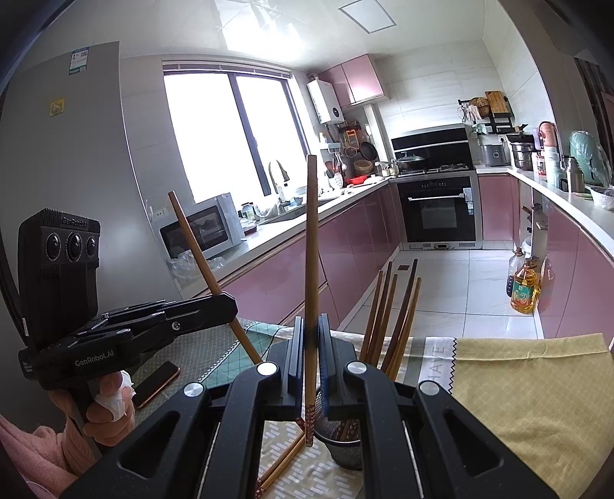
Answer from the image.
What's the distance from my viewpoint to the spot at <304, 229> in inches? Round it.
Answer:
47 inches
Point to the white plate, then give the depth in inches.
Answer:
This image doesn't seem to have a white plate in it.
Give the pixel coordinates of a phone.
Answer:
<155, 384>
